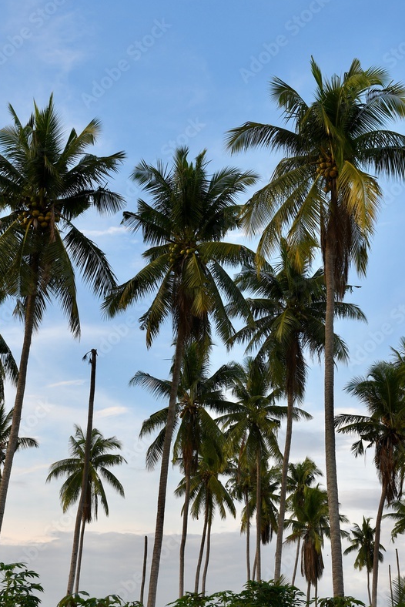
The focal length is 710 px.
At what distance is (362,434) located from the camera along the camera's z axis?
118 feet

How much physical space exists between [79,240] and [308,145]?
320 inches

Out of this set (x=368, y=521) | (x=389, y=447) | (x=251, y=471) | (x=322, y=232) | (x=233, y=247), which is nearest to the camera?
(x=322, y=232)

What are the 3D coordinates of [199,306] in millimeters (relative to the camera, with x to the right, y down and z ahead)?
(-113, 89, 23005)

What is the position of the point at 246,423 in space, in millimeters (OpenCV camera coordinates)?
(2340, 6327, 37172)

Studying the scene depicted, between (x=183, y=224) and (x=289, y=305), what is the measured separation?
887 centimetres

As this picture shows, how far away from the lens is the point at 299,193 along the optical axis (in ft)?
66.0

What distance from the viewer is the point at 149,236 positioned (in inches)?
1026

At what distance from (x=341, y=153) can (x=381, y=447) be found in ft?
65.5

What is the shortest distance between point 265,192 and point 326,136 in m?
2.34

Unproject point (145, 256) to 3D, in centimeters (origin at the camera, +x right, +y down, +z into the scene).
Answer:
(-212, -172, 2611)

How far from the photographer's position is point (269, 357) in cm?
3166

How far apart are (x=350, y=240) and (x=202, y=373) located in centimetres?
1679

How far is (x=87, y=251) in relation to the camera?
23.8 m

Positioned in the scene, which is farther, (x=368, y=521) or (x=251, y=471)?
(x=368, y=521)

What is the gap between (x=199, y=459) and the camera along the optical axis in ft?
142

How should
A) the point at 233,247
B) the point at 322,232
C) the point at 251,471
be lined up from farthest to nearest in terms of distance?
the point at 251,471 > the point at 233,247 > the point at 322,232

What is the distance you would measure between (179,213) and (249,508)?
106 feet

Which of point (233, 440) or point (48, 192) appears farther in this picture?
point (233, 440)

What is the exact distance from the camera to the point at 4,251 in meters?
21.7

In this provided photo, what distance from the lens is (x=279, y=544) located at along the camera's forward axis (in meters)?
31.6

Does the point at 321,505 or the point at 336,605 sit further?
the point at 321,505

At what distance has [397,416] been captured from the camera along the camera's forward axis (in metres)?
34.0
